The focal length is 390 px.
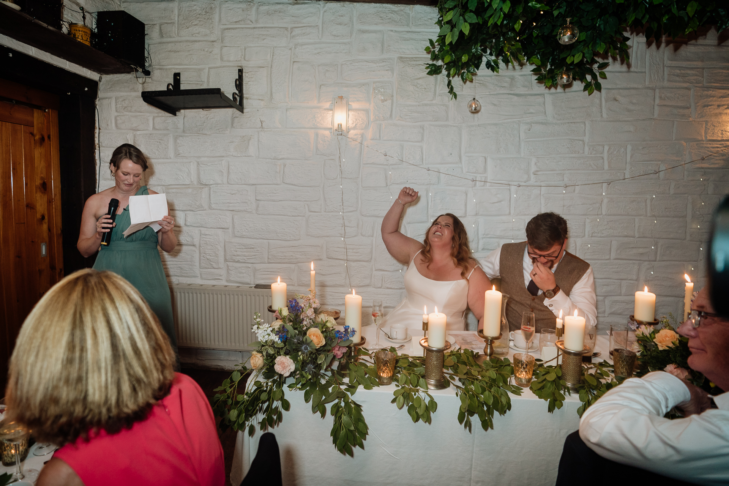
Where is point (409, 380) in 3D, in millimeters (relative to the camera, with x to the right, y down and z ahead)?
(164, 499, 1396)

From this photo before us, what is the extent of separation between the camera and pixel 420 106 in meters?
2.78

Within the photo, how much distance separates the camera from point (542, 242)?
7.14 feet

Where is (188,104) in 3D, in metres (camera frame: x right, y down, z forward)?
(-1.26, -0.99, 2.74)

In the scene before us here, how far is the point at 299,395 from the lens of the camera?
141cm

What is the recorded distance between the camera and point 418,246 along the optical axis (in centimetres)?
267

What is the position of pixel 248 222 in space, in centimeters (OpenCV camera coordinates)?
(-89, -16, 296)

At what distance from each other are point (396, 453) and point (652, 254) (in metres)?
2.49

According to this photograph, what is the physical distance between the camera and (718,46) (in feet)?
8.63

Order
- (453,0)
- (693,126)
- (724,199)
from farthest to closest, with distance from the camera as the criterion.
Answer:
1. (693,126)
2. (453,0)
3. (724,199)

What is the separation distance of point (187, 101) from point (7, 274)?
1584mm

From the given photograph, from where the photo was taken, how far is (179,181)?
2961 mm

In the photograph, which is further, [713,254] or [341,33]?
[341,33]

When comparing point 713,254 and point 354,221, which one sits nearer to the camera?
point 713,254

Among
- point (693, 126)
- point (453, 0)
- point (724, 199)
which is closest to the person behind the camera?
point (724, 199)

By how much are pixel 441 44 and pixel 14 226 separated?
118 inches

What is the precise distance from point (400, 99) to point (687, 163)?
2.06 meters

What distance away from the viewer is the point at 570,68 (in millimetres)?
2570

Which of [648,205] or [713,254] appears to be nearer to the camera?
[713,254]

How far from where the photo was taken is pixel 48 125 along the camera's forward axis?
269cm

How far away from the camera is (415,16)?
272 centimetres

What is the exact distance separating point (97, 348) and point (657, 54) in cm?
351

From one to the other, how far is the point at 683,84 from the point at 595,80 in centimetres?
68
